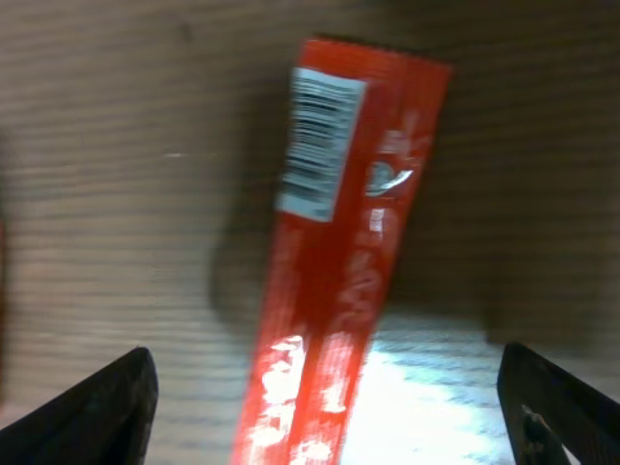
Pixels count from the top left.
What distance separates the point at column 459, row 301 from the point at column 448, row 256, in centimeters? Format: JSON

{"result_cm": 1.2}

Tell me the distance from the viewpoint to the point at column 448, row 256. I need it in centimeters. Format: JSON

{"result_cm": 10.3}

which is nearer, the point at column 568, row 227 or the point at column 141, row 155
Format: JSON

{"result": "point at column 568, row 227"}

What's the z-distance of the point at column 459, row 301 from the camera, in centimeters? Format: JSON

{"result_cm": 10.5}

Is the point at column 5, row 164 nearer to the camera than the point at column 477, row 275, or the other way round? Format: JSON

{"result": "point at column 477, row 275"}

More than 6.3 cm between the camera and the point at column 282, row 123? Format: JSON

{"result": true}

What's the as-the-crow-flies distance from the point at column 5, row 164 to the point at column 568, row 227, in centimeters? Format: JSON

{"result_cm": 15.7}

